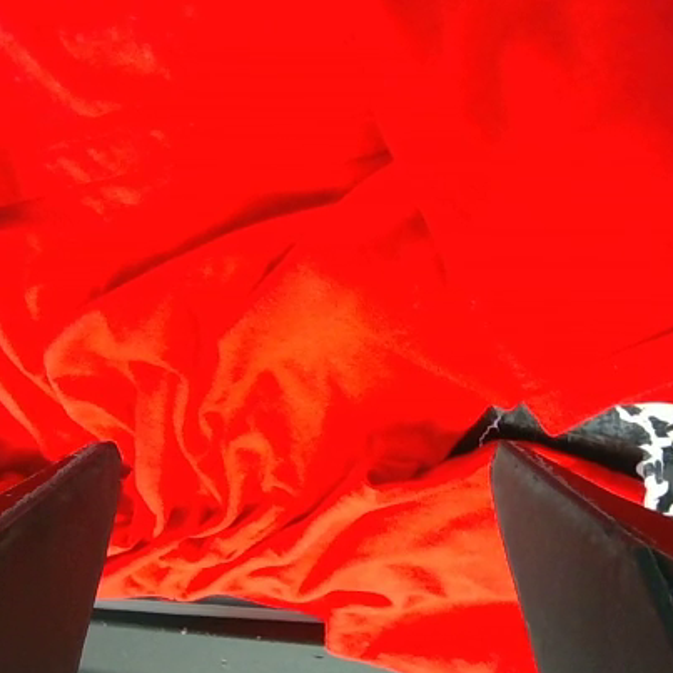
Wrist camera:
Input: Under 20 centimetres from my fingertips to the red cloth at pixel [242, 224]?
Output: Yes
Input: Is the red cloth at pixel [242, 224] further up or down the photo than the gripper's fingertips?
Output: Up
